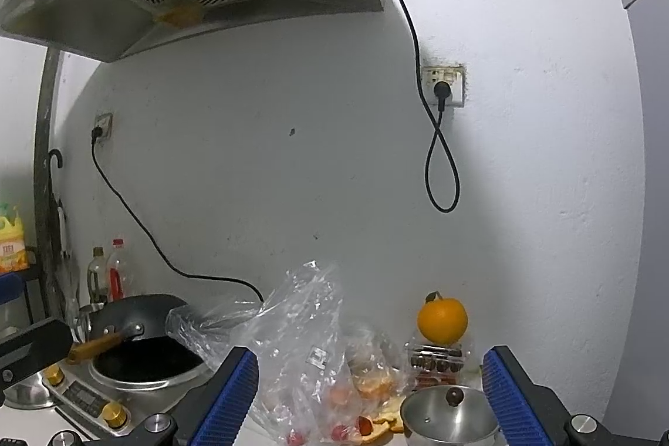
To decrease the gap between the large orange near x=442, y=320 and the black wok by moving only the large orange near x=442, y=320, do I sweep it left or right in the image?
left

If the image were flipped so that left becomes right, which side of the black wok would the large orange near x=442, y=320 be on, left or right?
left

